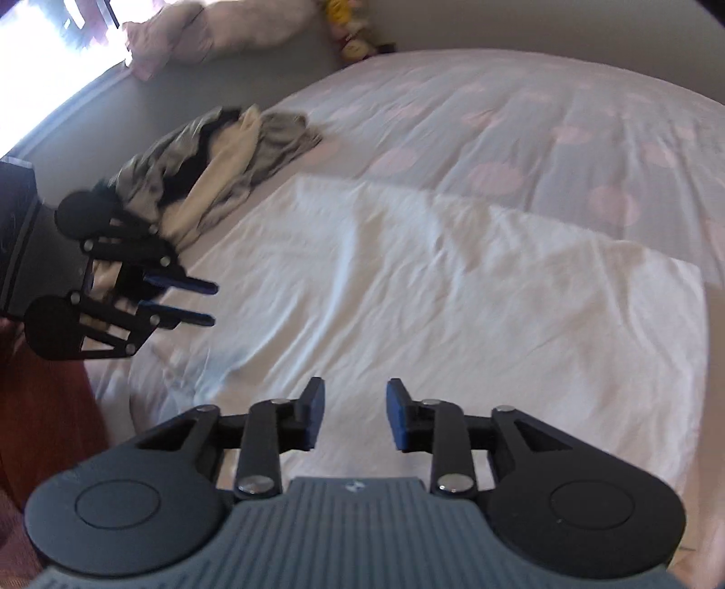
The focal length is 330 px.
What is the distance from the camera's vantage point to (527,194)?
32.1 cm

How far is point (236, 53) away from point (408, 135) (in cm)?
146.8

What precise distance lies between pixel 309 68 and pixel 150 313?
2016 mm

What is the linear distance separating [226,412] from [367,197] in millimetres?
282

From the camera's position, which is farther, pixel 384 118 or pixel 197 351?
pixel 384 118

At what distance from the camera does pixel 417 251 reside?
308 mm

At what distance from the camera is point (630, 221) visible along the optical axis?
25.5cm

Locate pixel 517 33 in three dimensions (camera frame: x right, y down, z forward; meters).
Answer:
(0.815, -1.380, 1.167)

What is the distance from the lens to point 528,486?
52 millimetres

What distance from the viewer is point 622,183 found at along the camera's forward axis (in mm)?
290

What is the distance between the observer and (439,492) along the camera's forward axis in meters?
0.056

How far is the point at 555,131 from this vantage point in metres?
0.388

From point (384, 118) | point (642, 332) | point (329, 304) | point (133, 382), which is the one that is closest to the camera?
point (642, 332)

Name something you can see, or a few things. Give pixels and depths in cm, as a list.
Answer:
- bed [543,113]: 43.3 cm

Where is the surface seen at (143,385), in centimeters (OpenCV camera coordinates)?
(-24.6, 9.2, 33.2)

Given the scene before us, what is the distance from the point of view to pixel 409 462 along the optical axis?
0.198m

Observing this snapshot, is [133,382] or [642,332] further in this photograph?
[133,382]

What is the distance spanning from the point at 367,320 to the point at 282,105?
0.877 meters
